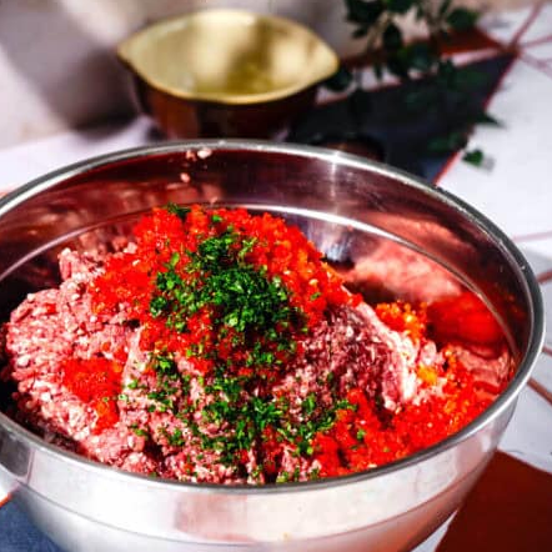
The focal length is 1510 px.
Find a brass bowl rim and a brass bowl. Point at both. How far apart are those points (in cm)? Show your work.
Brass bowl rim: pixel (220, 95), depth ≈ 94.4 cm
Brass bowl: pixel (225, 71), depth ≈ 102.3 cm
Difference in the image plane ≈ 2.8 cm
Depth difference = 102.3 − 94.4 = 7.9 cm
Total distance = √(difference in the image plane² + depth difference²) = √(2.8² + 7.9²) = 8.4 cm
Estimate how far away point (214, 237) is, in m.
0.715
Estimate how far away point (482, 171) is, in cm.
99.9
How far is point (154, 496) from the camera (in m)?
0.604
